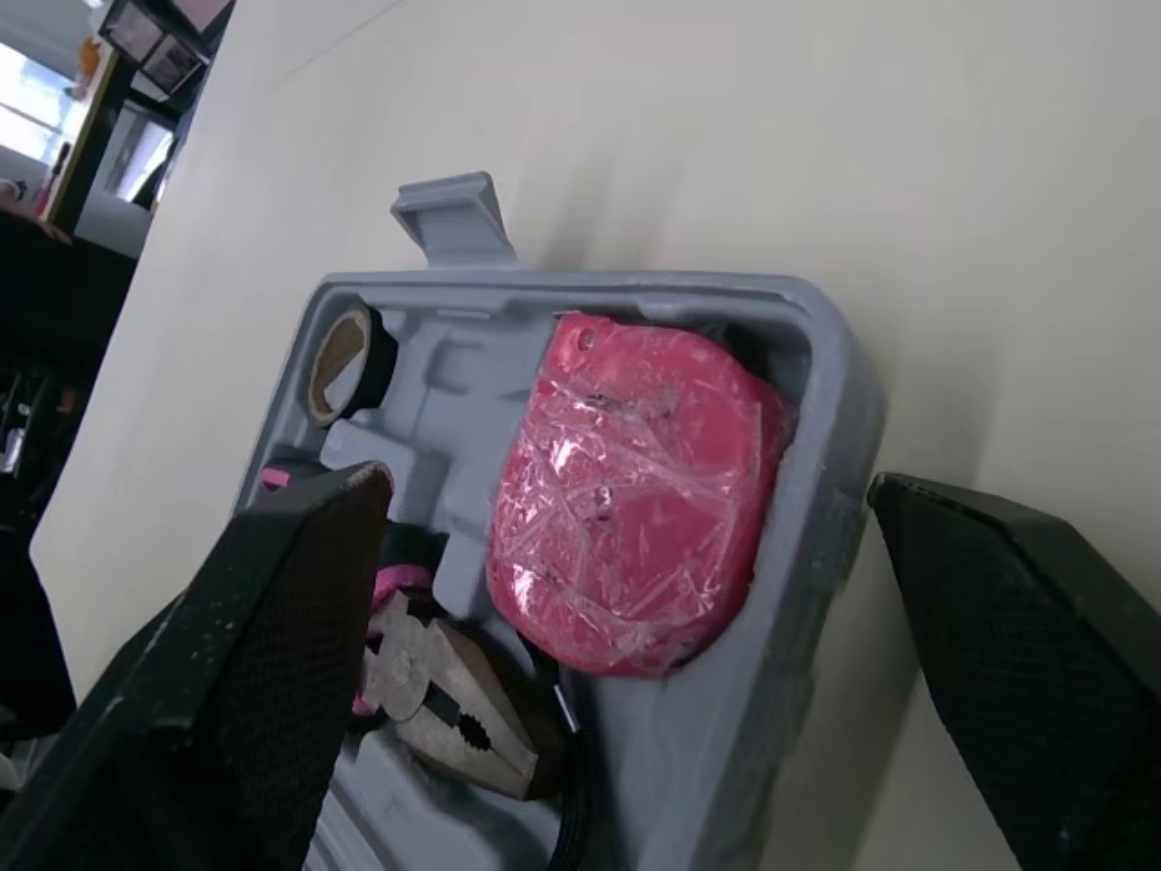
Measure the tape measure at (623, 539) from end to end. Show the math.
True size ≈ 5.4 cm
Endpoints: (589, 674), (677, 329)
Size in pixels = √((677 - 589)² + (674 - 329)²) = 356 px
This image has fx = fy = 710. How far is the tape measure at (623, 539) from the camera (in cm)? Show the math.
Distance from the camera = focal length × true size / size in pixels = 710 × 5.4 / 356 = 10.8 cm
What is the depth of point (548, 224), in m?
0.180
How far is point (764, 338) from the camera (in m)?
0.108
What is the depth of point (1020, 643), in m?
0.068
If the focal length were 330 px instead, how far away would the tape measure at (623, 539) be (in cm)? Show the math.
Distance from the camera = focal length × true size / size in pixels = 330 × 5.4 / 356 = 5.0 cm
